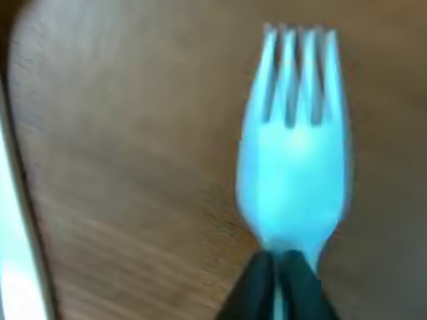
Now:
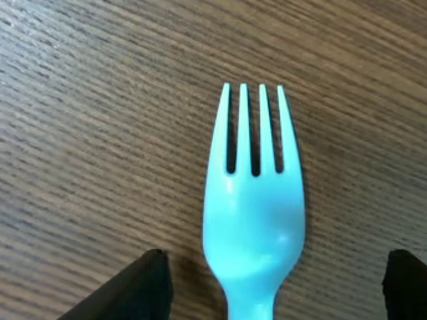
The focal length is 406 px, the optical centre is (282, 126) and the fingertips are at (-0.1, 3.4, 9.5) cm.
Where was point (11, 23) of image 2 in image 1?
out of view
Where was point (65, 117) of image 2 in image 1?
[147, 51]
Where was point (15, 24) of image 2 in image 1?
out of view
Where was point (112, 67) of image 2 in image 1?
[193, 2]
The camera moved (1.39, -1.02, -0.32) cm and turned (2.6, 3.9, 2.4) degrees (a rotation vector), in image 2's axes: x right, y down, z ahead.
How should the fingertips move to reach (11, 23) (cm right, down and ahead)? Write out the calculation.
In image 1: out of view, so can't triangulate
Estimated depth ≈ 9.8 cm
Right of the camera = (x - centre x) * depth / focal length = (11 - 282) * 9.8 / 406 = -6.5 cm
Down from the camera = (y - centre y) * depth / focal length = (23 - 126) * 9.8 / 406 = -2.5 cm
From the fingertips = (right, down, depth) - fingertips = (-6.5, -2.5, 9.8) - (-0.1, 3.4, 9.5) = (-6.4, -5.9, 0.3) cm
Between the fingers? no
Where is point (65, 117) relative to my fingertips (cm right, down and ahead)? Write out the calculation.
In image 1: (147, 51)
Lens distortion: small
Corrected for the turn = (147, 51) rotated by (-2.6, -3.9, -2.4) degrees = (114, 75)
Shift in x = 114 - 65 = 49 px
Pixels from centre = 114 - 282 = -168 px
Depth = (focal length * move right - pixels from centre * move ahead) / shift = (406 * 1.39 - (-168) * (-0.32)) / 49 = (564.34 - 53.76) / 49 = 510.58 / 49 = 10.4 cm
Right of the camera = (x - centre x) * depth / focal length = (65 - 282) * 10.4 / 406 = -5.6 cm
Down from the camera = (y - centre y) * depth / focal length = (117 - 126) * 10.4 / 406 = -0.2 cm
From the fingertips = (right, down, depth) - fingertips = (-5.6, -0.2, 10.4) - (-0.1, 3.4, 9.5) = (-5.5, -3.6, 0.9) cm
Between the fingers? no
